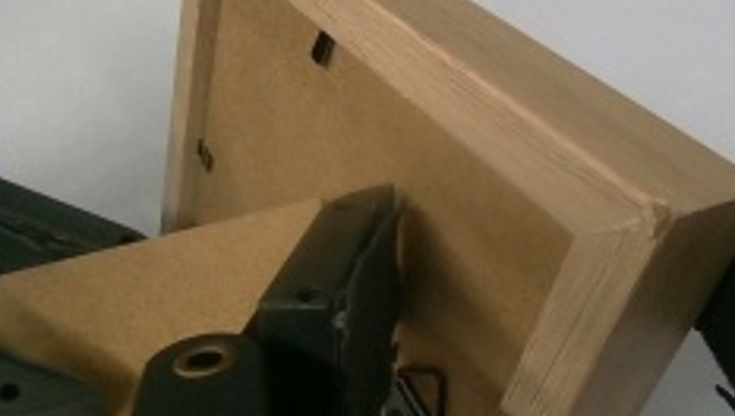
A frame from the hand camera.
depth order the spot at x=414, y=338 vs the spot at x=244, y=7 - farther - The spot at x=244, y=7.
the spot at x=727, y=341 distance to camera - 8.4 cm.
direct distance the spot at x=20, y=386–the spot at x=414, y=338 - 6.8 cm.
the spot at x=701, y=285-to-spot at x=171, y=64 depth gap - 22.2 cm.
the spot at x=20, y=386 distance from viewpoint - 12.6 cm.
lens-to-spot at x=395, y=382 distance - 11.2 cm.
